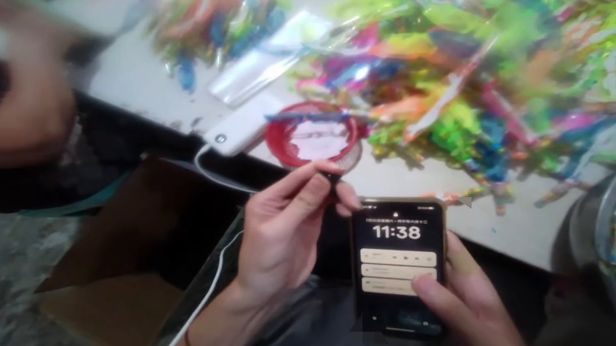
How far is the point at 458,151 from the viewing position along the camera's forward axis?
11.97 inches

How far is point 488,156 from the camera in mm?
296

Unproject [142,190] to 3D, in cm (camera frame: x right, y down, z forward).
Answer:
(-46.6, 5.9, 77.5)

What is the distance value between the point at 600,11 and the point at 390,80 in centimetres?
38.3

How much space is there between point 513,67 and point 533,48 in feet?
0.156

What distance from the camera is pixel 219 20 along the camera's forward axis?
1.502ft

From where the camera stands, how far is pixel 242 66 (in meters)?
0.456

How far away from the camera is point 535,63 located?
24.2 centimetres

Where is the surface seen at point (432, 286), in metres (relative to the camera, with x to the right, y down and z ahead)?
(0.088, 0.105, 0.169)

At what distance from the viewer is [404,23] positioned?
275 millimetres

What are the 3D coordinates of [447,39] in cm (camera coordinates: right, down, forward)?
(16.2, -20.5, 23.4)

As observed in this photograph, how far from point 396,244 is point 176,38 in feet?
1.979

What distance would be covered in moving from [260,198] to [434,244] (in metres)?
0.152

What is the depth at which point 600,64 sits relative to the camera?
0.278 m

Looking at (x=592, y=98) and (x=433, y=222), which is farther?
(x=592, y=98)

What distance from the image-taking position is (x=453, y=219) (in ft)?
1.065

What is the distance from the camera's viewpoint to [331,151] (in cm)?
37.7

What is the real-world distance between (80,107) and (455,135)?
0.771 meters

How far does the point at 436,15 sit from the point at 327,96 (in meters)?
0.207
